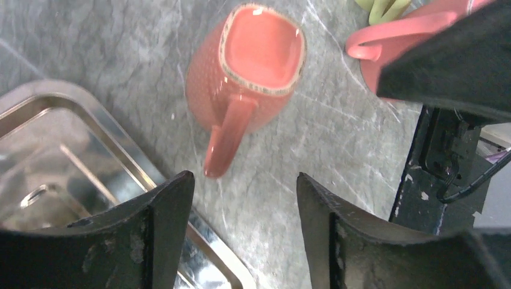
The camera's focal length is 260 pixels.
Moving sideways at a steady speed, the tray at (79, 168) would exit the picture quickest by heading which way, left or right?
1) right
2) left
2
Scanning this image left to right, as in English, would you reach the tray at (79, 168) after or before the centre?
1) before
2) after
1
